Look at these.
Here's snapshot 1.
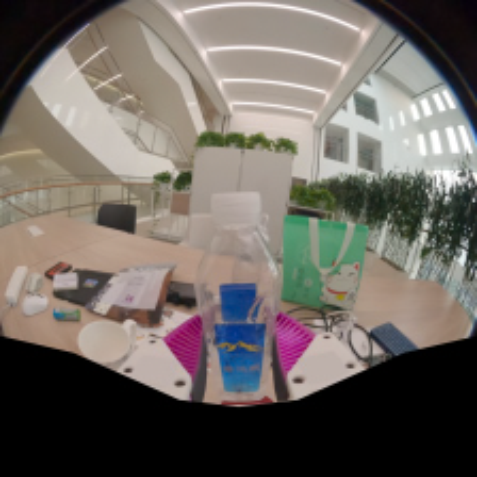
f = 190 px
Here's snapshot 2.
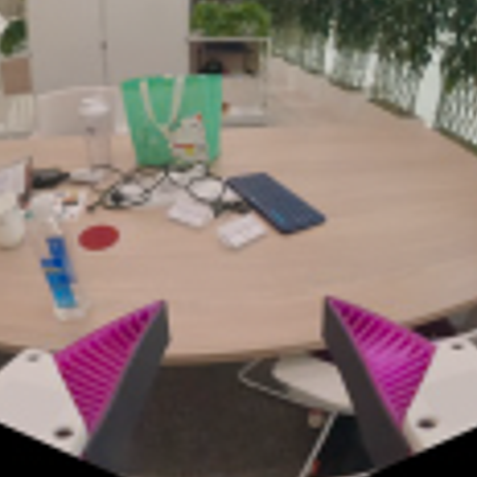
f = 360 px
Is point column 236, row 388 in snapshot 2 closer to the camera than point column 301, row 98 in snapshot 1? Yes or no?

Yes.

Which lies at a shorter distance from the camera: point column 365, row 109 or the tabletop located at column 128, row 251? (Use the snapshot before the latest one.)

The tabletop located at column 128, row 251.

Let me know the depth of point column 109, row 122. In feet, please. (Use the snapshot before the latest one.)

About 8.5 ft.

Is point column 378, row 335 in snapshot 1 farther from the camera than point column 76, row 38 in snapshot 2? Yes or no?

No.

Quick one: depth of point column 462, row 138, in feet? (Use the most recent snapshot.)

About 7.3 ft.

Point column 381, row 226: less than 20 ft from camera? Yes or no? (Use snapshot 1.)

Yes.

